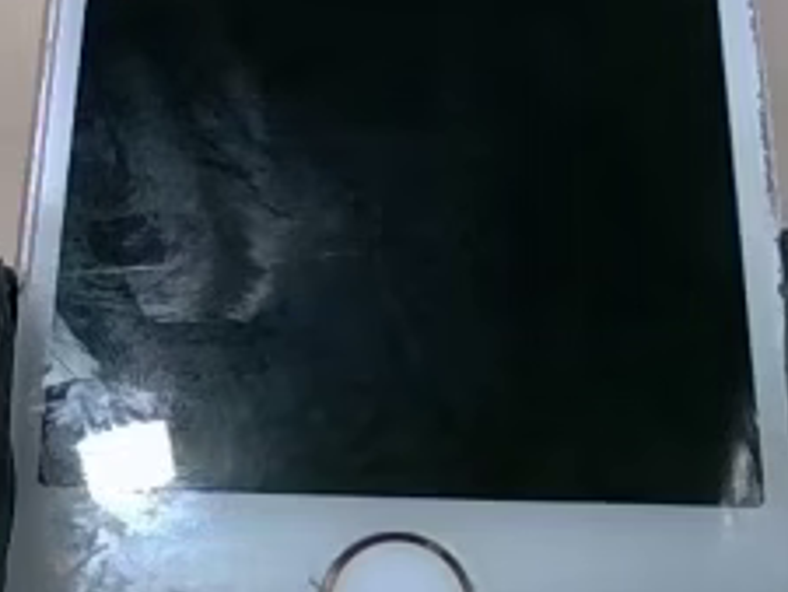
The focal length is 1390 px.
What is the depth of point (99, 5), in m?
0.108
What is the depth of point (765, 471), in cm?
9.3
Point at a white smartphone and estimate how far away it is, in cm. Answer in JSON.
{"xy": [408, 29], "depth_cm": 10.6}
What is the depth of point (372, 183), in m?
0.102
